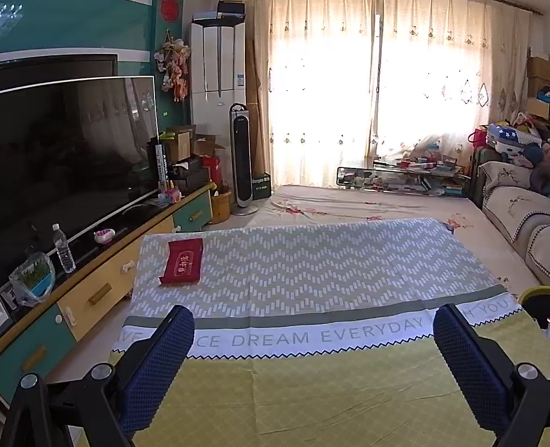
- What's the depth to pixel column 385, row 121 (m)?
- around 2.59 meters
- In this picture, how far from the camera is pixel column 130, row 45 (m)?
- around 1.76 meters
- I'd like the distance from the camera to pixel column 324, row 51. [m]
- around 2.47 meters
- For the log: distance between pixel column 385, row 121 and pixel column 237, row 205 (m)?
- around 1.61 meters
- Say the depth of pixel column 540, row 257. [m]
- around 1.05 meters
- Distance of pixel column 355, row 436 from the lens (m)?
- around 0.21 meters
- Give me the direct distance from pixel column 355, row 436 to pixel column 540, row 257. [m]
- around 1.51 meters
